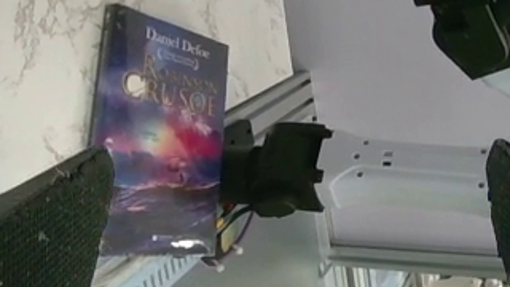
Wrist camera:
1. Give me a length estimate for the dark blue book at (160, 88). Report lengths in cm. Round it.
21 cm
